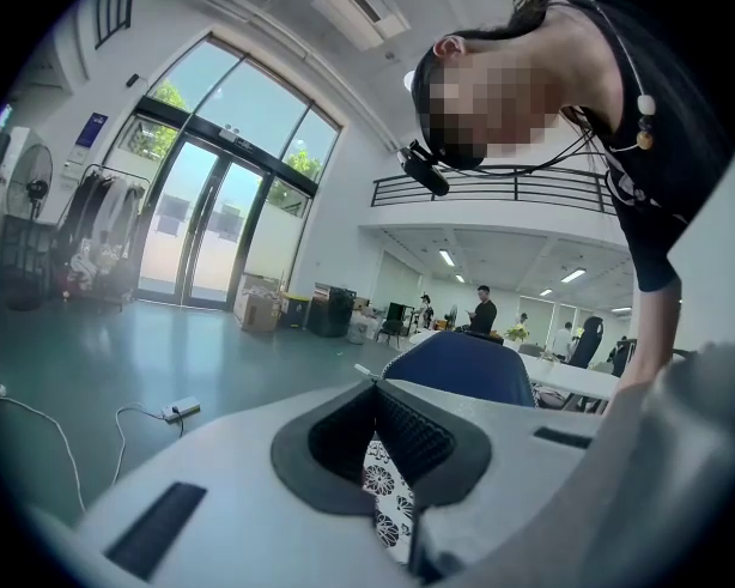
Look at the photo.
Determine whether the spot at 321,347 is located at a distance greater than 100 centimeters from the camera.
Yes.
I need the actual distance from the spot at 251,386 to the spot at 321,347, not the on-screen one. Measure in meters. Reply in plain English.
The estimated distance from the spot at 321,347 to the spot at 251,386 is 1.262 meters.
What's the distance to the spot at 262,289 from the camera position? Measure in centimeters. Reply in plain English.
The range from the camera to the spot at 262,289 is 232.1 centimeters.
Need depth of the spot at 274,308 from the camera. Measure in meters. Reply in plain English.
The spot at 274,308 sits 2.281 meters from the camera.
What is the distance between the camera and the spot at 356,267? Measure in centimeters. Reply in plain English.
The spot at 356,267 has a depth from the camera of 411.7 centimeters.
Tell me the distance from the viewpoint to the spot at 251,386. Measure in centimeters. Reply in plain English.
Relative to the camera, the spot at 251,386 sits at a depth of 107.6 centimeters.
